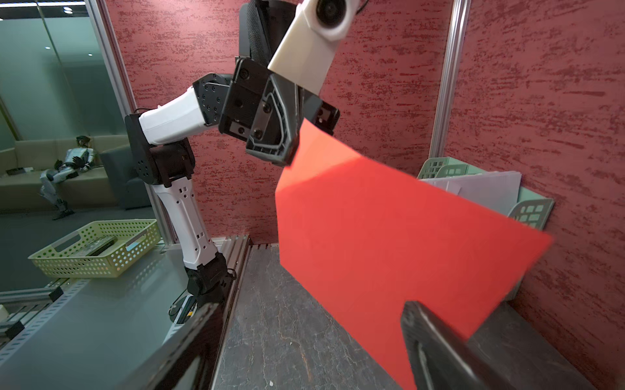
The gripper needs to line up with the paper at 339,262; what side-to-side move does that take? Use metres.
right 0.016 metres
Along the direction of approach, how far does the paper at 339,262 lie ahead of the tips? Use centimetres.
roughly 3.0 centimetres
